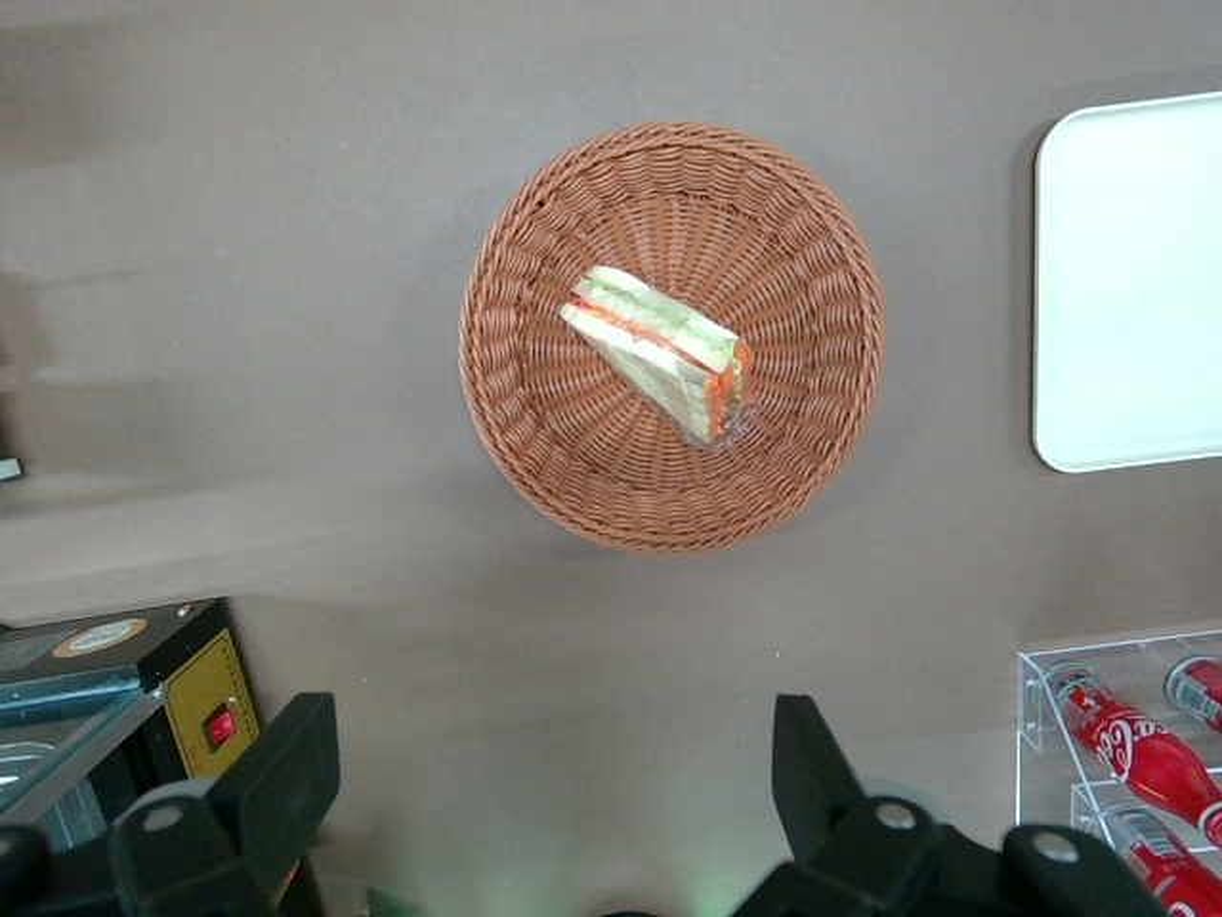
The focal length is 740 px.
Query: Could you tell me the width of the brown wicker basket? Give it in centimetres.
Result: 28.9 cm
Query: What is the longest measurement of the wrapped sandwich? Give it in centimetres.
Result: 15.6 cm
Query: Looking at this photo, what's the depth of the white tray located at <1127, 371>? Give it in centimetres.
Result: 56.8 cm
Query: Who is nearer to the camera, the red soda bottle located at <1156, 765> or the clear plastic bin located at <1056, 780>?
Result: the red soda bottle
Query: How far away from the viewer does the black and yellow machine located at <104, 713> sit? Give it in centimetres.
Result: 47.3 cm
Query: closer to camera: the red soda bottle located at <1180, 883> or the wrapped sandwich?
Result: the wrapped sandwich
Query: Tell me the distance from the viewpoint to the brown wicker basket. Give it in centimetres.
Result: 53.3 cm
